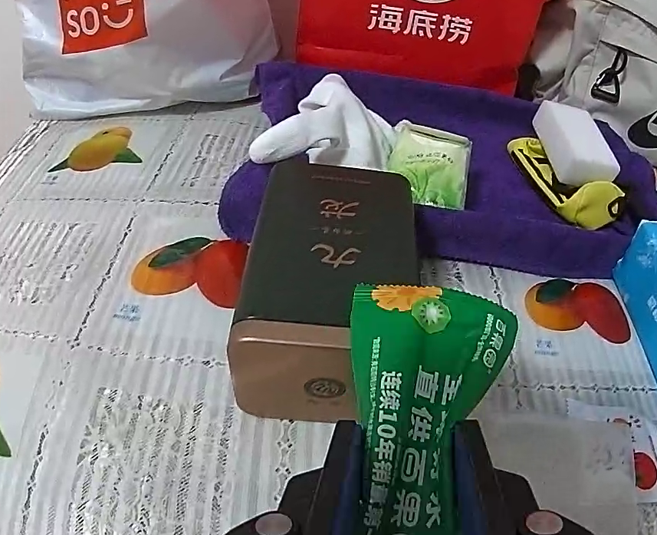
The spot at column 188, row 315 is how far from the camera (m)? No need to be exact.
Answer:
0.25 m.
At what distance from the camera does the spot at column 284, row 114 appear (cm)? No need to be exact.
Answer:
35 cm.
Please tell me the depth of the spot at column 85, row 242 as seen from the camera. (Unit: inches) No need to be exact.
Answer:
11 in.
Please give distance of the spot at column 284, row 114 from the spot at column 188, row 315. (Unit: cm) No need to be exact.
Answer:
18 cm.
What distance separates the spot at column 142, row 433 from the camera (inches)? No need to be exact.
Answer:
8 in.
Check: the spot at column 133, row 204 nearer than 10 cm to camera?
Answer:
No.
